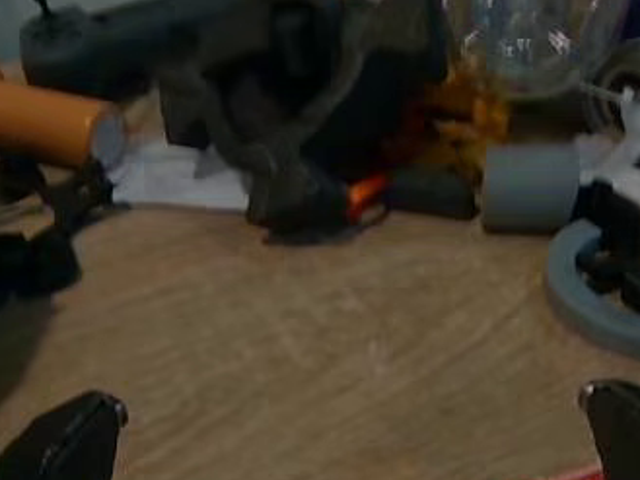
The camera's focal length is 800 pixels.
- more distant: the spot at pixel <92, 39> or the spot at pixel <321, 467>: The spot at pixel <92, 39>.
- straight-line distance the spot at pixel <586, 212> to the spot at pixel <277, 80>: 4.9 inches.
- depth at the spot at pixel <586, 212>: 11.5 inches.
